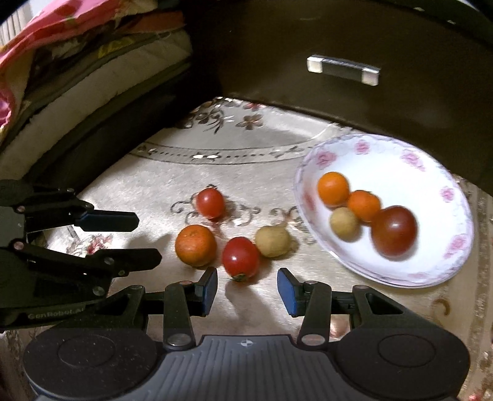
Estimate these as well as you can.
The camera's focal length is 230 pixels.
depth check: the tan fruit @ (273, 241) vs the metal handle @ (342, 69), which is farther metal handle
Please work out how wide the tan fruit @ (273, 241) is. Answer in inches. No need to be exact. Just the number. 1
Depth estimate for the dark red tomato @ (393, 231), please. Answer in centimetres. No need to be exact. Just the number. 14
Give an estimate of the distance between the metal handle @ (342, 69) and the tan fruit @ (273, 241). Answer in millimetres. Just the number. 215
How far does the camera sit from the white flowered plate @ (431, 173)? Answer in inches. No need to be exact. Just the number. 7
